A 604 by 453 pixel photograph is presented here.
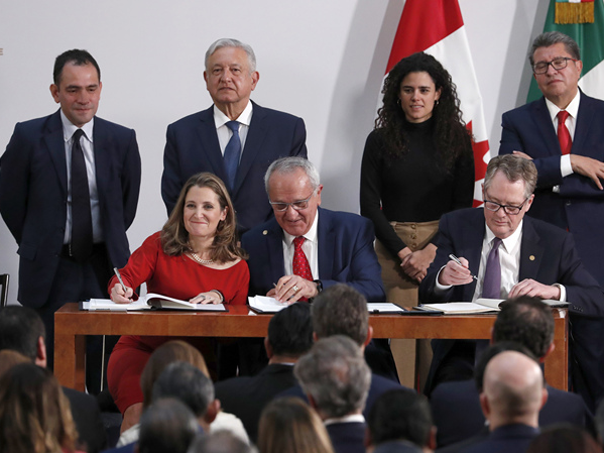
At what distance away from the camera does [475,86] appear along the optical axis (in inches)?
464

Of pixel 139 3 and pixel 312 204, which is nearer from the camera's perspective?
pixel 312 204

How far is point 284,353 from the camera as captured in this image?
246 inches

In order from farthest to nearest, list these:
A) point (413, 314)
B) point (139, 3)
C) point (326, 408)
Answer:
point (139, 3), point (413, 314), point (326, 408)

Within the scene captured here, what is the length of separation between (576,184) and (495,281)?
4.71ft

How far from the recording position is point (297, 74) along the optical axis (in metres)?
12.4

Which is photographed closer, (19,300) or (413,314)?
(413,314)

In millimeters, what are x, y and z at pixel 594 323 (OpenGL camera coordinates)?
(1449, -480, -9242)

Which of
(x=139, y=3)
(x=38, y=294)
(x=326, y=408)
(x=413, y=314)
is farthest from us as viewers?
(x=139, y=3)

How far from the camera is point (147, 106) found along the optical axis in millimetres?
12365

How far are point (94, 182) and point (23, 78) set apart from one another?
2.32 metres

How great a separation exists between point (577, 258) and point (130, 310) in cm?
221

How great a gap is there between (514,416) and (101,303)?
3.66m

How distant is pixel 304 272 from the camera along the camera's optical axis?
29.7ft

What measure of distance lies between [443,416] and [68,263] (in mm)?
4599

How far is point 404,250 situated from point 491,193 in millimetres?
1643

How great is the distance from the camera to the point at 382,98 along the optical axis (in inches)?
442

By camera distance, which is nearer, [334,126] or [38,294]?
[38,294]

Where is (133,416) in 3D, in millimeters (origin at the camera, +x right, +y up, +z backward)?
(-684, -770, -7590)

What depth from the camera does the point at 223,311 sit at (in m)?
7.84

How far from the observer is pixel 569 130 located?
10.3 m

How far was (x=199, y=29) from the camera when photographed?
12340 mm

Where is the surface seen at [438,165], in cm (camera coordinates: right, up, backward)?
(76, 34, -1039)
